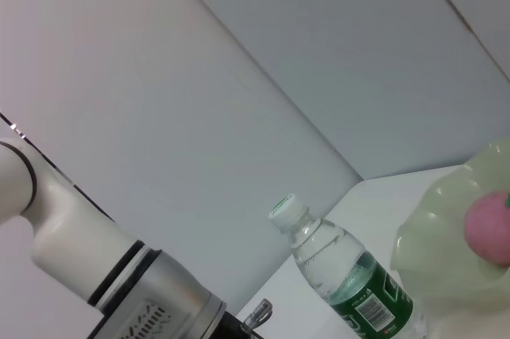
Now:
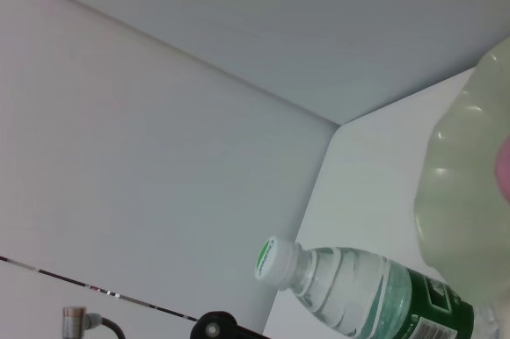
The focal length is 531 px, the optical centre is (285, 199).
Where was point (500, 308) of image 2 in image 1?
[433, 322]
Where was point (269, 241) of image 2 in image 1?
[288, 195]
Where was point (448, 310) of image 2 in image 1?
[394, 299]
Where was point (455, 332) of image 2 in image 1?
[393, 317]
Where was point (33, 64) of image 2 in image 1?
[148, 33]
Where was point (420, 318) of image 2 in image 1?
[372, 294]
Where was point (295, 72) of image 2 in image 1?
[345, 119]
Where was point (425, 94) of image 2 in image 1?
[439, 171]
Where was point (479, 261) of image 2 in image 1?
[430, 279]
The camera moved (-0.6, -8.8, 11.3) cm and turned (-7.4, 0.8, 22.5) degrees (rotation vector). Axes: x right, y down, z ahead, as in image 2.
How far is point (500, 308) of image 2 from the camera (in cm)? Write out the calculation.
In image 1: (433, 322)
Lens distortion: small
With the camera's turn undone = (433, 322) rotated by (7.4, -0.8, -22.5) degrees = (445, 190)
Shift in y = 190 - 308 = -118 px
Pixels from centre = 190 - 199 = -9 px
Depth = (focal length * move down - pixels from centre * move ahead) / shift = (531 * (-8.8) - (-9) * 11.3) / (-118) = (-4672.8 - (-101.7)) / (-118) = -4571.1 / (-118) = 38.7 cm
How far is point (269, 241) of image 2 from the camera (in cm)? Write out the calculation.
In image 1: (288, 195)
Lens distortion: small
With the camera's turn undone = (288, 195) rotated by (7.4, -0.8, -22.5) degrees = (266, 128)
Shift in y = 128 - 241 = -113 px
Pixels from centre = 128 - 199 = -71 px
Depth = (focal length * move down - pixels from centre * move ahead) / shift = (531 * (-8.8) - (-71) * 11.3) / (-113) = (-4672.8 - (-802.3)) / (-113) = -3870.5 / (-113) = 34.3 cm
